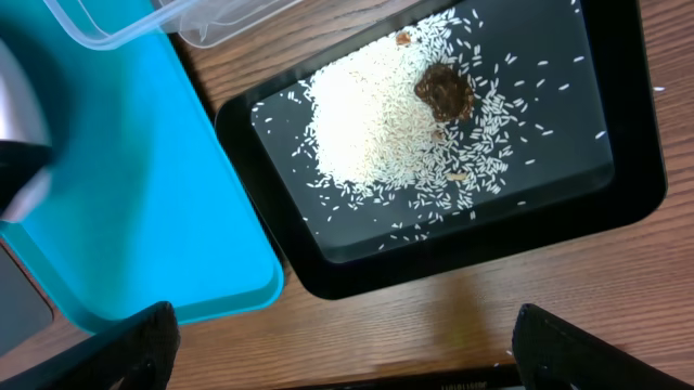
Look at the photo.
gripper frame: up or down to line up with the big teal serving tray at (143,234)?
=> down
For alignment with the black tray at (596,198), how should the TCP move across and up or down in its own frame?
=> right: 19.2 cm / down: 4.3 cm
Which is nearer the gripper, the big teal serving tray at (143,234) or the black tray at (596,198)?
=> the black tray
